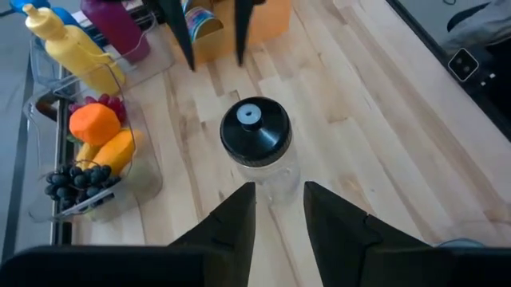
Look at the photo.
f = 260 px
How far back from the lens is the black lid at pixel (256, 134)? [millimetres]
~224 mm

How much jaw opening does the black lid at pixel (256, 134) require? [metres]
~0.064 m

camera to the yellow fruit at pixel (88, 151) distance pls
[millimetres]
~461 mm

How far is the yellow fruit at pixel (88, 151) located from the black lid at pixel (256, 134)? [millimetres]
~386 mm

